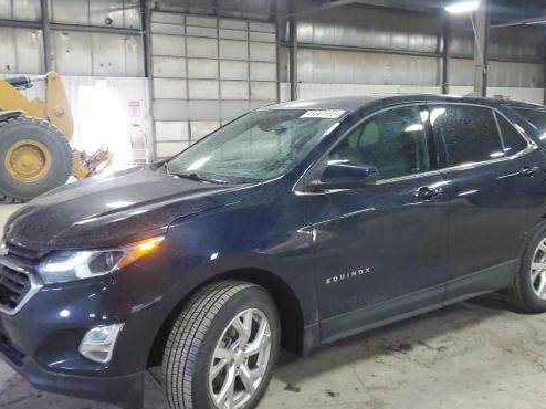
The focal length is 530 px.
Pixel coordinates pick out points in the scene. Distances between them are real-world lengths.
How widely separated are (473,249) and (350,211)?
1.01 m

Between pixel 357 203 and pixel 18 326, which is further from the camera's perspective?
pixel 357 203

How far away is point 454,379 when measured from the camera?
2767 millimetres

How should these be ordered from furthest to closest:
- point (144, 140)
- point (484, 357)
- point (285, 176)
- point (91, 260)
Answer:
point (144, 140) → point (484, 357) → point (285, 176) → point (91, 260)

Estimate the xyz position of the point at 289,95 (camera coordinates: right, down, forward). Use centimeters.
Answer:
(51, -346, 1671)

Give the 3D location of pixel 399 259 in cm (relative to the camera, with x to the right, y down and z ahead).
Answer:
(67, 29, 280)

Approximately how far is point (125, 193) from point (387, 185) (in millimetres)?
1324

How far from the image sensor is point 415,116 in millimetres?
3025

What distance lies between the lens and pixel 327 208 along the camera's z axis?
253cm

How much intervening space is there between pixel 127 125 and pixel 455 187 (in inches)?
478

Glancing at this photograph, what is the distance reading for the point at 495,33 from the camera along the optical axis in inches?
880

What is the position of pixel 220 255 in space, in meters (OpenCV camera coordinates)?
(-0.22, 0.21, 2.20)

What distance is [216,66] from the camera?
15.1 m

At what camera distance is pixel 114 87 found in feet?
44.3

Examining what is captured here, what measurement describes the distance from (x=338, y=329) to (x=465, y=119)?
61.5 inches

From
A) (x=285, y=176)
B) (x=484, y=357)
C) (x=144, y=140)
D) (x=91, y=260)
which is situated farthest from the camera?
(x=144, y=140)

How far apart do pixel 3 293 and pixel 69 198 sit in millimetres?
533

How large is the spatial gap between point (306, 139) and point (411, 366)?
137 cm

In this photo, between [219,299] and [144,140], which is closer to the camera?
[219,299]

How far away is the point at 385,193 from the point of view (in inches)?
107

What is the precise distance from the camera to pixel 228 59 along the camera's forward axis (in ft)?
50.0

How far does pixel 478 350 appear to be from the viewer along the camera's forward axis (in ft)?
10.1
